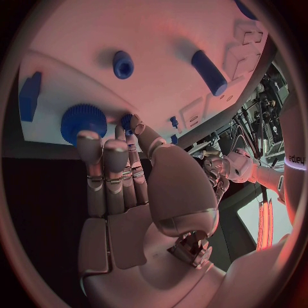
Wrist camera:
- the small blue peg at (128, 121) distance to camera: 114 millimeters.
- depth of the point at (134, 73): 66 millimeters.
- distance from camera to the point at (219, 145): 1306 millimeters.
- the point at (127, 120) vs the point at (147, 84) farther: The point at (127, 120).
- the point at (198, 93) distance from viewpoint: 124 millimeters.
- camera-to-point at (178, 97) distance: 123 millimeters.
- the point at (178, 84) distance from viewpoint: 97 millimeters.
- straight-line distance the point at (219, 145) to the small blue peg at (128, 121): 1762 millimeters.
